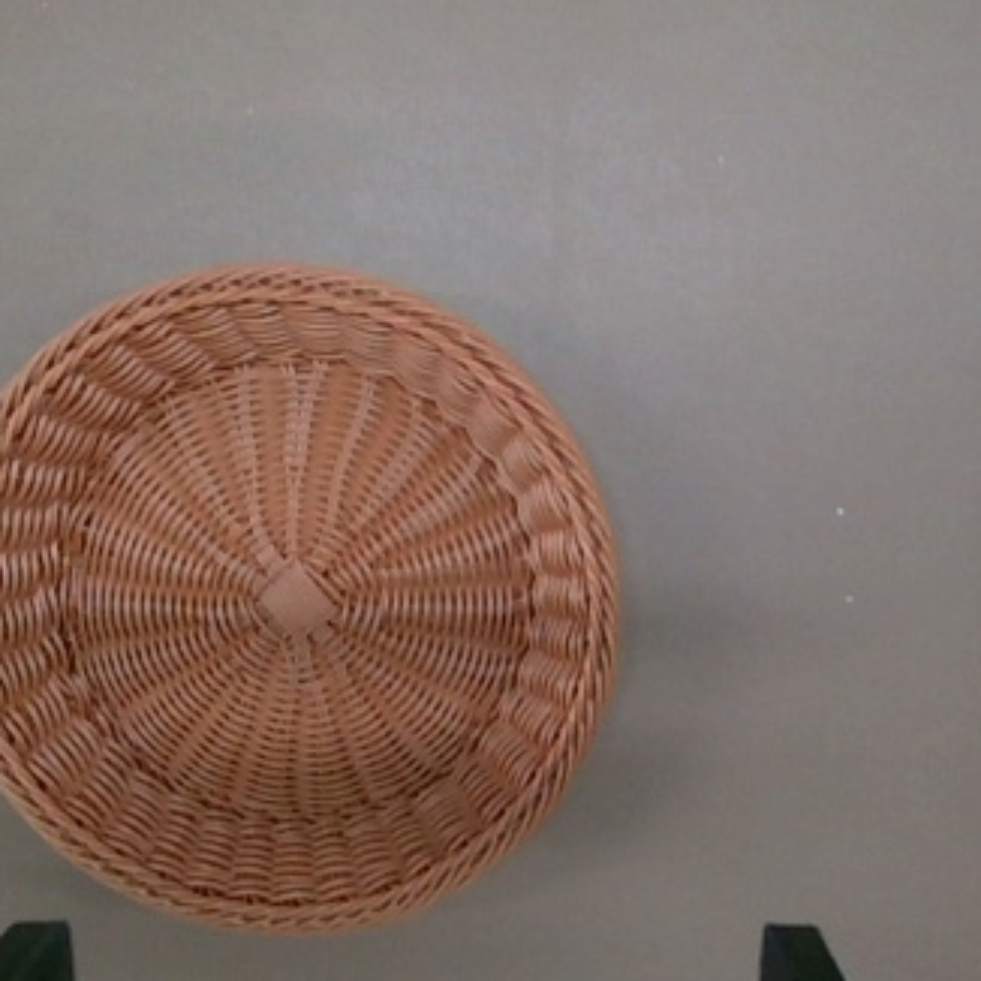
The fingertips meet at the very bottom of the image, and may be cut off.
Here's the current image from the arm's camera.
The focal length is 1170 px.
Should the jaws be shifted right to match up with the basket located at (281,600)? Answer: no
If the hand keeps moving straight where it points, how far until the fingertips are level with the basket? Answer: 38.0 centimetres
